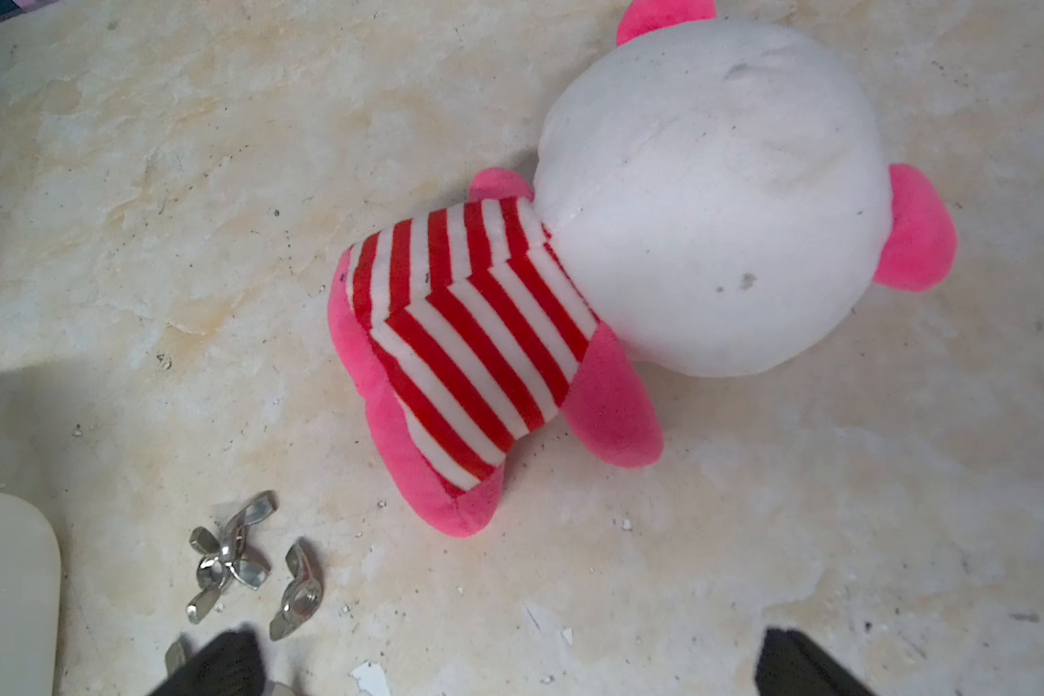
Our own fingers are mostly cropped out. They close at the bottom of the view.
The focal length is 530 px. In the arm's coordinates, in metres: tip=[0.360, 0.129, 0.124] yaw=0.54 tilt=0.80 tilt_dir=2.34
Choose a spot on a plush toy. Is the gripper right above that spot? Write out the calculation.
Plush toy: at (709, 233)
Going straight down, the gripper lands at: (555, 602)
Error right in the picture ≈ 0.053 m
Error up in the picture ≈ 0.096 m
Picture right, in the arm's axes = (cos(yaw), sin(yaw)) = (cos(0.54), sin(0.54)) = (0.858, 0.514)
Picture up, in the arm's axes = (-sin(yaw), cos(yaw)) = (-0.514, 0.858)
Move = error right · picture right + error up · picture up = 0.053 · (0.858, 0.514) + 0.096 · (-0.514, 0.858) = (-0.004, 0.110) m
New position = tip + move = (0.360, 0.129) + (-0.004, 0.110) = (0.356, 0.239) m
Length of the move = √((-0.004)² + 0.110²) = 0.110 m
Lined up (within 0.02 m)? 0.110 ≥ 0.02, so no
